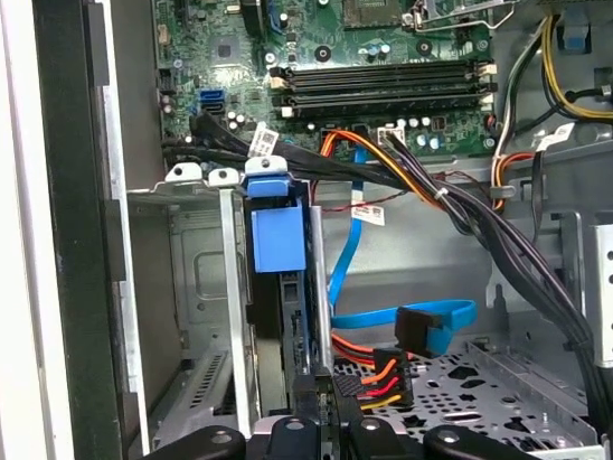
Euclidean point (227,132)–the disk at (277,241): 10 centimetres
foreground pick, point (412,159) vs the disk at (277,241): the disk at (277,241)
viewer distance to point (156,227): 29 centimetres
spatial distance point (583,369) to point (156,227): 26 centimetres
